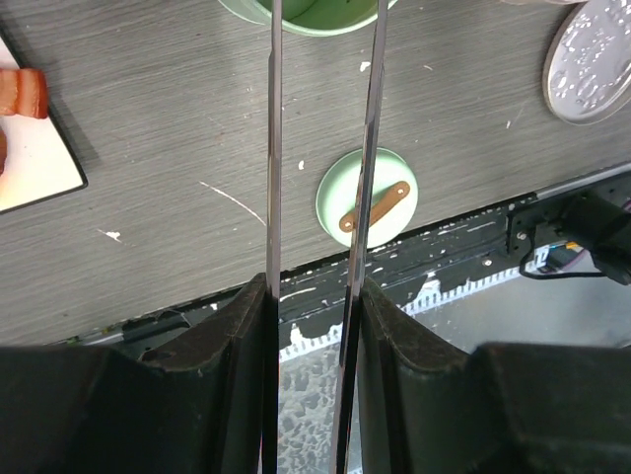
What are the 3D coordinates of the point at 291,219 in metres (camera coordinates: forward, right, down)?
(0.407, -0.026, -0.020)

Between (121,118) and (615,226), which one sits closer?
(121,118)

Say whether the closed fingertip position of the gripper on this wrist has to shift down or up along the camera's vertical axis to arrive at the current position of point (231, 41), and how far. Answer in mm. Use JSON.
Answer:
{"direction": "up", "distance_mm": 175}

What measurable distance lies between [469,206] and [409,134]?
13.2 cm

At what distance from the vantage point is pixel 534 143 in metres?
0.445

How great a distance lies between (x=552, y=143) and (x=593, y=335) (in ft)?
1.446

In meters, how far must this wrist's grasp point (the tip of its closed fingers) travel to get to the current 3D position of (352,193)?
0.244

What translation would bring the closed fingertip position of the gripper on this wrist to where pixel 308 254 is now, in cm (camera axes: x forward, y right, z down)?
(28.5, -0.7, 0.0)

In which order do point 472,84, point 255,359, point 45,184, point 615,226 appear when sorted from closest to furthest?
point 255,359 < point 45,184 < point 472,84 < point 615,226

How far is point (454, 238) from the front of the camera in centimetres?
48.3

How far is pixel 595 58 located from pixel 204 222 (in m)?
0.444

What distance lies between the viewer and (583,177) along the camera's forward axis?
0.493 meters

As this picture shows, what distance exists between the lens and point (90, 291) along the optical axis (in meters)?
0.384

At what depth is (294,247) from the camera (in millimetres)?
425

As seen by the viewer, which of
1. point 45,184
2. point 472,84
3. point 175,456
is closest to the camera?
point 175,456

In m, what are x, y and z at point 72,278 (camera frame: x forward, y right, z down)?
(0.372, -0.237, 0.039)

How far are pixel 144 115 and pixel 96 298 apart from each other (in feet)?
0.642

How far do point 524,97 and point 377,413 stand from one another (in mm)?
428

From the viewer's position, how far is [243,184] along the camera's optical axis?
0.373 meters

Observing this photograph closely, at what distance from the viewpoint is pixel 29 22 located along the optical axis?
0.269m

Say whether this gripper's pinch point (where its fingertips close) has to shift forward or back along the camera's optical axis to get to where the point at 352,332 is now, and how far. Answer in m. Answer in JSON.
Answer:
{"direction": "back", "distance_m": 0.024}

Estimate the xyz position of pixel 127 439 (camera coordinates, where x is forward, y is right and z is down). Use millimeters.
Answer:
(43, -21, 22)

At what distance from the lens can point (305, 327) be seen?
48.5 cm

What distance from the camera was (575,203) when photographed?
488mm

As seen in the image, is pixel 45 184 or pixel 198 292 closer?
pixel 45 184

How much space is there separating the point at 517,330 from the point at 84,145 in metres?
0.640

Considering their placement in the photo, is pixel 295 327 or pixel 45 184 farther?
pixel 295 327
